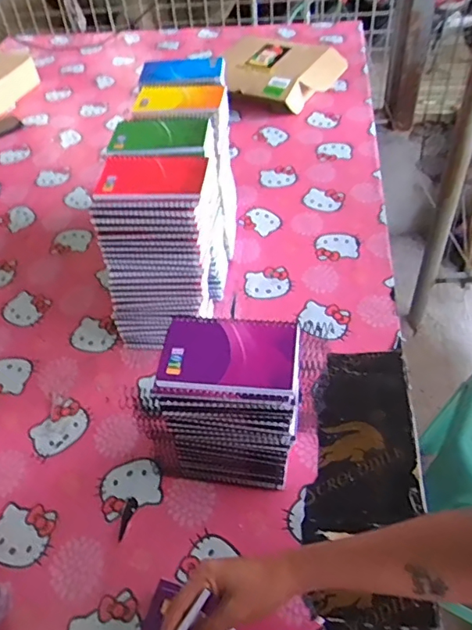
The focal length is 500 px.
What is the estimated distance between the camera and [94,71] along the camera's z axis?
163.0cm

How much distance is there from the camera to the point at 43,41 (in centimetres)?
176.0

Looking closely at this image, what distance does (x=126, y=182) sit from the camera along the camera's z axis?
613 mm

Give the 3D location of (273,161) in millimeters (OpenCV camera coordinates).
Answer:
(85, -352, 1155)

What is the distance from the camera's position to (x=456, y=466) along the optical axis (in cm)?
97.5

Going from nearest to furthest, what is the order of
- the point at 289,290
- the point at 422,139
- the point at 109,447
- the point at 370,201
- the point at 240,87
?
1. the point at 109,447
2. the point at 289,290
3. the point at 370,201
4. the point at 240,87
5. the point at 422,139

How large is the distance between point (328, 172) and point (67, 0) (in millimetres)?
1309

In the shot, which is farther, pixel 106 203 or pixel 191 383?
pixel 106 203

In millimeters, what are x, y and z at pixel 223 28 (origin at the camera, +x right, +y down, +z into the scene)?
(-42, -982, 1728)

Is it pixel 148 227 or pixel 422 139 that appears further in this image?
pixel 422 139

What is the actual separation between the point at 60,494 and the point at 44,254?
0.508 m

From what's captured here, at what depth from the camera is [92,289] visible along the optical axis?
2.979 feet

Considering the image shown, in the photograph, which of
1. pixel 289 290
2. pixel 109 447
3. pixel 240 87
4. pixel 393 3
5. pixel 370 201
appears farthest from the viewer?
pixel 393 3

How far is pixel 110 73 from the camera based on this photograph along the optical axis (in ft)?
5.333

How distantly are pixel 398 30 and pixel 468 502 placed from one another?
174.6 centimetres

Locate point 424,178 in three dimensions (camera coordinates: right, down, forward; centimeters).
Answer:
(82.4, -59.5, 220.0)

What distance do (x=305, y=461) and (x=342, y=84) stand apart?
3.790ft

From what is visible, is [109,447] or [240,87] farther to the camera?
[240,87]

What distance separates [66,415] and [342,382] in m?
0.408

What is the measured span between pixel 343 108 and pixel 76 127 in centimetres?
70.5

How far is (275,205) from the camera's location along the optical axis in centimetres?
105.0

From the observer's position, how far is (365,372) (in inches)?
29.71

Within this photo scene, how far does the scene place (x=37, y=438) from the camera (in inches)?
28.20
